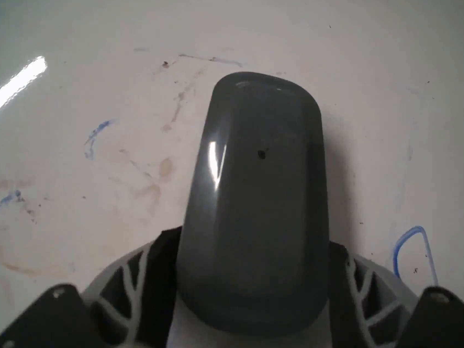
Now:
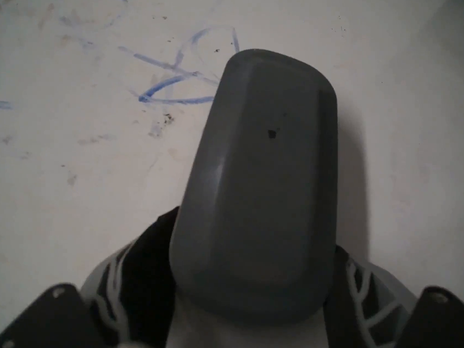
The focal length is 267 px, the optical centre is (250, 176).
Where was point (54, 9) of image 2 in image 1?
hidden
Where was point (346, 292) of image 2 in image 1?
on the gripper
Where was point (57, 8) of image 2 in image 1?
hidden
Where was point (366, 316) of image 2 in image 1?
on the gripper
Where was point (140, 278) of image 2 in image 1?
on the gripper
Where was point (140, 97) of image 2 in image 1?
out of view
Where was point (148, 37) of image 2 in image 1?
hidden
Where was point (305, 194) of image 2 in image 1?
moved
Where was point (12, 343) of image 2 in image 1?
on the gripper
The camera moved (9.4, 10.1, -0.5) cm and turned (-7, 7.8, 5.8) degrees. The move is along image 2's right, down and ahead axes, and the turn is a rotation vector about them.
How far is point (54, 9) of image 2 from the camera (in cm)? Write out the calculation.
Match in image 1: hidden, so can't triangulate
Depth ≈ 13.5 cm
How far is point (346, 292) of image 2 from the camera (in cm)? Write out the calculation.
Match in image 1: it moves with the camera, so can't triangulate
Depth ≈ 8.2 cm
